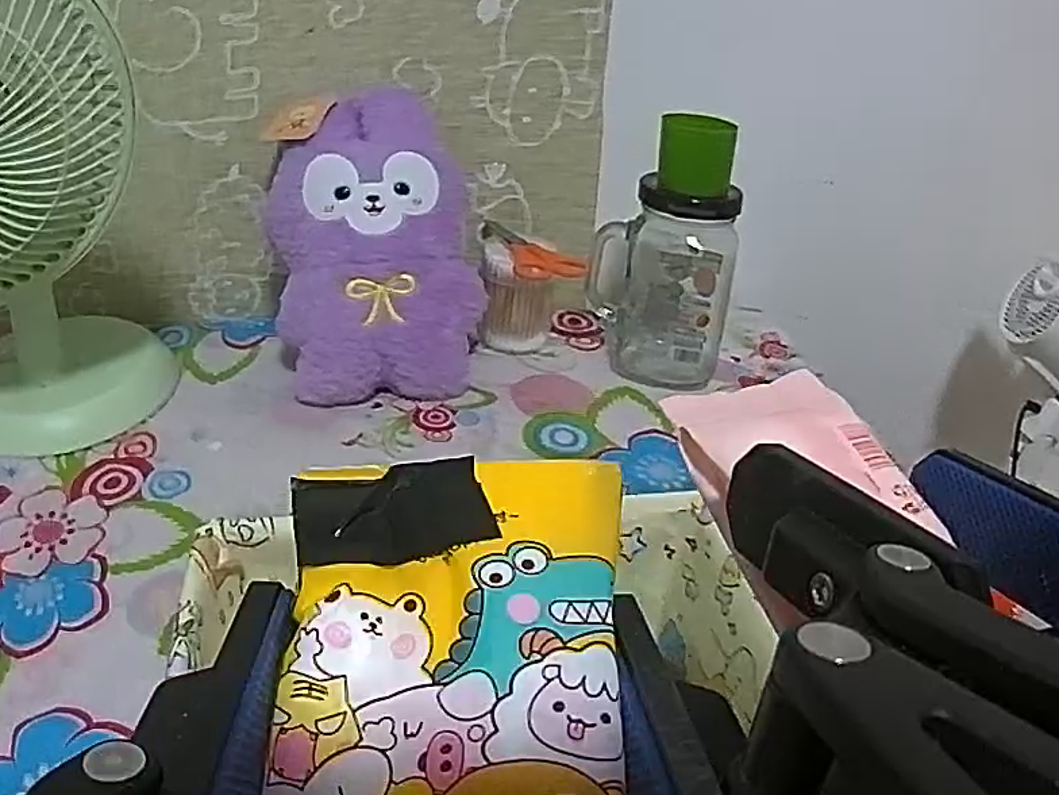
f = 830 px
### With only the camera's flash as light, would the purple plush receive less flash light than the yellow cartoon tissue pack?
A) no B) yes
B

### If the lens is focused on the purple plush, should I tell the photographer to turn the focus farther or nearer to sharpen the yellow cartoon tissue pack?
A) nearer B) farther
A

